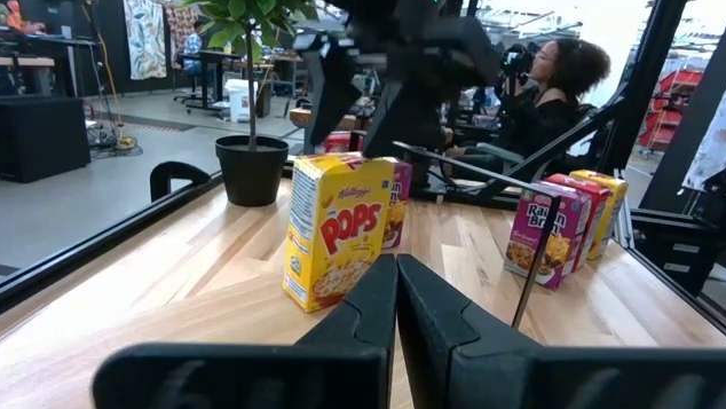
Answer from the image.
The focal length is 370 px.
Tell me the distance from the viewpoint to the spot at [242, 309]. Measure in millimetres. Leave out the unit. 313
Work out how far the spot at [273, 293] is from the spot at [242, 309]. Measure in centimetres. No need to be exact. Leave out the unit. 3
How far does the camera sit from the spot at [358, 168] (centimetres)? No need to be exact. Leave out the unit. 29
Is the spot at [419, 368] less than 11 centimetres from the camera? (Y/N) Y.
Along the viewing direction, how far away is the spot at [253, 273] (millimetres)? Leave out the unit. 450
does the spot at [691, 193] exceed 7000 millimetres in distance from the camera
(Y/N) N.
